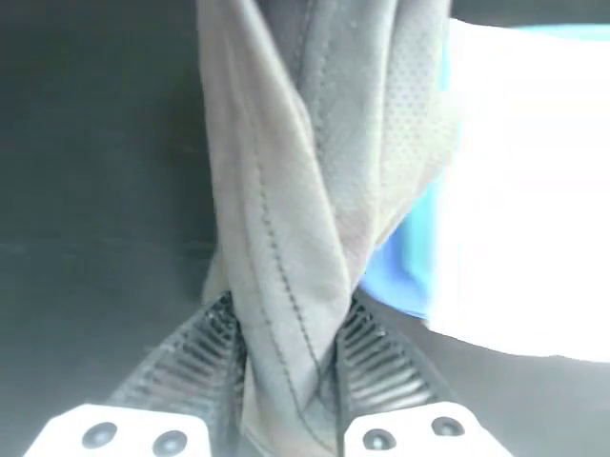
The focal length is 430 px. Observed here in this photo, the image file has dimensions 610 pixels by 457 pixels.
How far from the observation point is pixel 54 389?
0.261 meters

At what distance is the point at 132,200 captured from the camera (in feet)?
0.802

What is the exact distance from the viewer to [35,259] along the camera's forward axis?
0.818ft

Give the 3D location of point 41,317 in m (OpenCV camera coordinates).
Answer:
(-0.151, 0.056, 0.255)

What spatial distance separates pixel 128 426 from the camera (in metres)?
0.091

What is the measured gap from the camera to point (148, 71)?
234 millimetres

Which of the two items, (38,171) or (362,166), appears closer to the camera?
(362,166)

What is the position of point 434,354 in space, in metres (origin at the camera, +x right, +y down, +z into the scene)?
(0.080, 0.079, 0.258)

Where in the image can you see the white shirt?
[524, 190]

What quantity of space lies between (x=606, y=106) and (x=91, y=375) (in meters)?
0.311

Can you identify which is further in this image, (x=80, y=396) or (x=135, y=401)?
(x=80, y=396)

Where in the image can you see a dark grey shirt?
(305, 171)

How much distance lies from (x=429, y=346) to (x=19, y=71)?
277 millimetres

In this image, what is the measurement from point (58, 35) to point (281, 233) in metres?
0.190

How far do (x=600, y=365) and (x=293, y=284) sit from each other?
0.233 metres

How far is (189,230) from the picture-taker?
24.7 centimetres

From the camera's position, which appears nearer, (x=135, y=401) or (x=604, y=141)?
(x=135, y=401)

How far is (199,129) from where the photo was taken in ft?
0.785

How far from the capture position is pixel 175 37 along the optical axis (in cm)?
23.2
